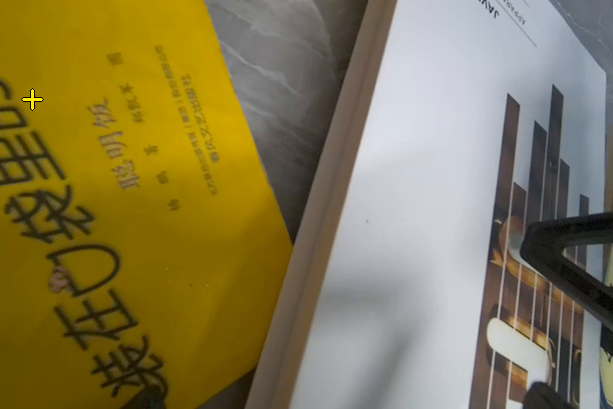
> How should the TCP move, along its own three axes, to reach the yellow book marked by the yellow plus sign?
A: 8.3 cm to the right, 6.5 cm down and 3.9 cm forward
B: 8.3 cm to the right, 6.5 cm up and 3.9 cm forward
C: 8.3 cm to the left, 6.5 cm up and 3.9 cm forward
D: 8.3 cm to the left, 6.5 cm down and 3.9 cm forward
C
